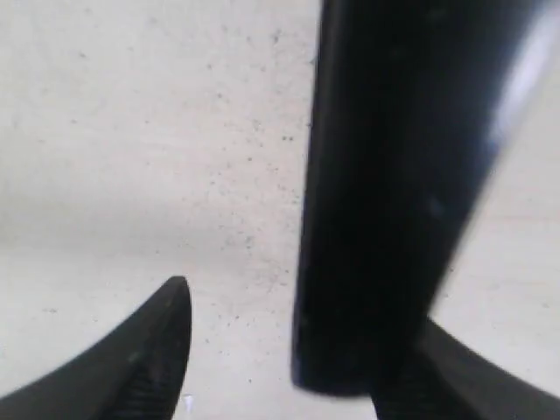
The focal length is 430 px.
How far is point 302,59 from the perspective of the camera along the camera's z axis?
0.112 meters

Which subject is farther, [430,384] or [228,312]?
[228,312]

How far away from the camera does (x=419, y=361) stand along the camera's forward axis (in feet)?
0.255

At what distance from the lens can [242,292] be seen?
6.15 inches

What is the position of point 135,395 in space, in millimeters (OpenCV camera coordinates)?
(-24, 34, 74)

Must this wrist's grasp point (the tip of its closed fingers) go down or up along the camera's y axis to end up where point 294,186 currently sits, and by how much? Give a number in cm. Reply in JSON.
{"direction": "up", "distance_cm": 3.4}

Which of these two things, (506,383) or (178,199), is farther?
(178,199)

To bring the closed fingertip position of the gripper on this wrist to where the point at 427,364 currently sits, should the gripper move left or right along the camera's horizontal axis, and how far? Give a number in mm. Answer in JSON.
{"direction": "right", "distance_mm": 26}

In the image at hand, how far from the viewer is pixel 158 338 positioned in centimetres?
8.8

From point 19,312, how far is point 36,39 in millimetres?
111

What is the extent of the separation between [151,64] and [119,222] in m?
0.057

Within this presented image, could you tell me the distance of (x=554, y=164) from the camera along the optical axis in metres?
0.122

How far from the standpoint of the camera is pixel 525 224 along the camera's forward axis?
0.134 m

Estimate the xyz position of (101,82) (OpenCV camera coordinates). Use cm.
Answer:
(-4.9, -3.0, 12.0)

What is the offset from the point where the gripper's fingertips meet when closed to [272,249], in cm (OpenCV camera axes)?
(-0.2, -1.2, 2.6)

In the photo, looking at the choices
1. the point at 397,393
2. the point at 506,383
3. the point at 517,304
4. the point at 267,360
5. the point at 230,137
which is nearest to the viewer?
the point at 506,383

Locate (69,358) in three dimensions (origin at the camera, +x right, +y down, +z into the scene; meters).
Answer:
(-0.086, 0.069, 0.180)

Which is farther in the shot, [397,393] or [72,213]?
[72,213]

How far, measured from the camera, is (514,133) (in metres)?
0.119

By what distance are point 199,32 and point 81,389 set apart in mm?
84

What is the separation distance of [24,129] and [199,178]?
54mm

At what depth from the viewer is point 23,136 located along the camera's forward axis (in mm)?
131

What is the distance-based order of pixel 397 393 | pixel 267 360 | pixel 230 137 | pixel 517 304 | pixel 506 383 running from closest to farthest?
1. pixel 506 383
2. pixel 397 393
3. pixel 230 137
4. pixel 517 304
5. pixel 267 360

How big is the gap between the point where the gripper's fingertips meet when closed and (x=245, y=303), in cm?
4.1

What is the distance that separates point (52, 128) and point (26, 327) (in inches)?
3.66

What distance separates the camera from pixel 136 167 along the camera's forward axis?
0.439ft

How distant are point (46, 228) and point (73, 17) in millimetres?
74
